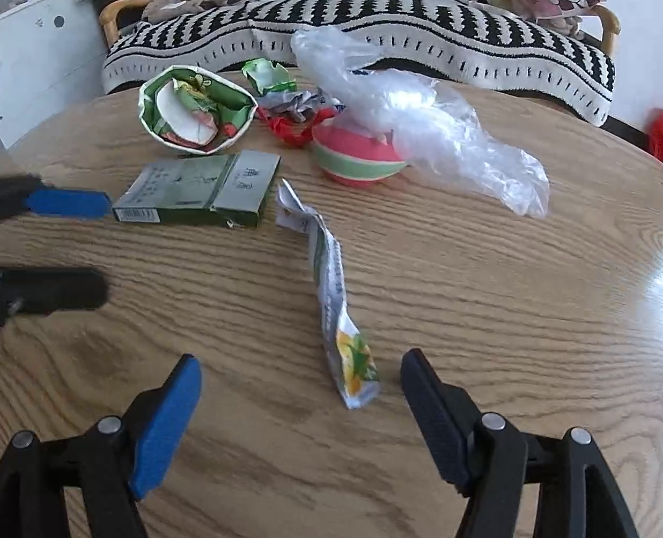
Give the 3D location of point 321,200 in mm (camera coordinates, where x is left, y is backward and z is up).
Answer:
(5, -188, 40)

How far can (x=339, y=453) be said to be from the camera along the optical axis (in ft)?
0.34

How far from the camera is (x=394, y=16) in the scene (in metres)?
0.62

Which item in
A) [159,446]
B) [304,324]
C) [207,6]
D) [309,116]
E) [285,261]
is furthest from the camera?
[207,6]

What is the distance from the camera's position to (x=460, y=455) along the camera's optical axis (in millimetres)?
65

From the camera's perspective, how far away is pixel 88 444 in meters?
0.05

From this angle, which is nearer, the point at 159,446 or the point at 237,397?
the point at 159,446

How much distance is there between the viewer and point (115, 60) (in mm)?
756

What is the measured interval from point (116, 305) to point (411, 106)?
182 millimetres

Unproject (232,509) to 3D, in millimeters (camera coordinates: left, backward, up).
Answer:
(33, -91, -86)

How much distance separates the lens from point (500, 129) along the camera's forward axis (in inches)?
9.67

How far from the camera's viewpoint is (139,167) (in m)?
0.23

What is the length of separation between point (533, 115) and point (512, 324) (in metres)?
0.27

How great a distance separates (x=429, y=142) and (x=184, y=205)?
0.14 metres

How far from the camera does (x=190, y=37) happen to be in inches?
28.13

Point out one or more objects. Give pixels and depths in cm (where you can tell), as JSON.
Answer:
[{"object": "torn paper cup", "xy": [194, 112], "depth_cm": 20.8}, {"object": "long crumpled wrapper", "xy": [333, 294], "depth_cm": 12.3}, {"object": "clear plastic bag", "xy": [435, 133]}, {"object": "wooden table", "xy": [516, 353], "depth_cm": 12.5}]

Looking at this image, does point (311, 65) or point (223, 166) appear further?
point (223, 166)

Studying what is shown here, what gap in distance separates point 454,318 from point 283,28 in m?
0.85
